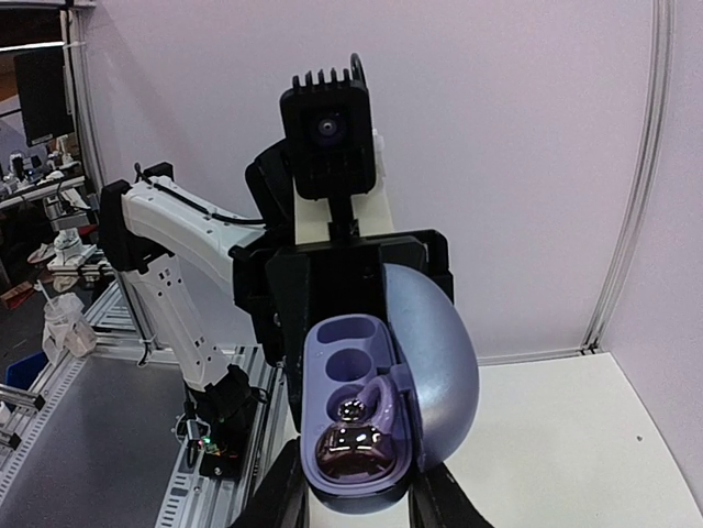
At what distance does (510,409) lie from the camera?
0.60m

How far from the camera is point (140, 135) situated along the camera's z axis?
55.4 cm

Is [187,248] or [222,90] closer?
[187,248]

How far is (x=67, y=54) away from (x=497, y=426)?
98.8 cm

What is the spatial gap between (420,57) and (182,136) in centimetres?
40.1

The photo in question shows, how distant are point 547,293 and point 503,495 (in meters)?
0.42

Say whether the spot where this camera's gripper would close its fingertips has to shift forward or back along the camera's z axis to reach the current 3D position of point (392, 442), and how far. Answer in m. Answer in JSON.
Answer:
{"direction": "back", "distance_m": 0.019}

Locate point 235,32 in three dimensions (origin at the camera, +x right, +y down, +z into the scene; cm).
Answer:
(-17.8, -34.8, 47.6)

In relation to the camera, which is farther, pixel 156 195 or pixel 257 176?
pixel 156 195

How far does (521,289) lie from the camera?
0.70m

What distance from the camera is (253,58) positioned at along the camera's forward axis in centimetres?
49.9

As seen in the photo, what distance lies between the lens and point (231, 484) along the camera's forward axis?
0.49 metres

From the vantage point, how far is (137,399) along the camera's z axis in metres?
0.63

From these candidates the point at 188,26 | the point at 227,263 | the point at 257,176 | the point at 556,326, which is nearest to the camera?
the point at 257,176

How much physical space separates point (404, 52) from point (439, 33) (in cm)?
6.2

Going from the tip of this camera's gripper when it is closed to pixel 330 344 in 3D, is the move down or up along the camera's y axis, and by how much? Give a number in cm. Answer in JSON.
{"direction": "up", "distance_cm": 3.0}

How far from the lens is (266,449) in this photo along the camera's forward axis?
1.823ft

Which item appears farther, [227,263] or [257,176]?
[227,263]

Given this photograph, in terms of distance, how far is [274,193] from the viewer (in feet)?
0.81

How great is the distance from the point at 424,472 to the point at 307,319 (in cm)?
7.4

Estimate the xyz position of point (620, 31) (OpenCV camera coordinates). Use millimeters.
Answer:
(458, -397, 443)

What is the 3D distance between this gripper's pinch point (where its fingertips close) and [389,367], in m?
0.03

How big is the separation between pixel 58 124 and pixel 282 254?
2.552ft

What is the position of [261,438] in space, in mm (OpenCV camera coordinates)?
(-154, 296, 576)

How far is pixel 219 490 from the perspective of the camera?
0.48 metres

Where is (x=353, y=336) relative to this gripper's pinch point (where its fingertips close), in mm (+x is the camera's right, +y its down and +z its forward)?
(-1, -31, 19)

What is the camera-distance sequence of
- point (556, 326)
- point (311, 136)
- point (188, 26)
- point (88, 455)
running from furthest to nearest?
point (556, 326), point (88, 455), point (188, 26), point (311, 136)
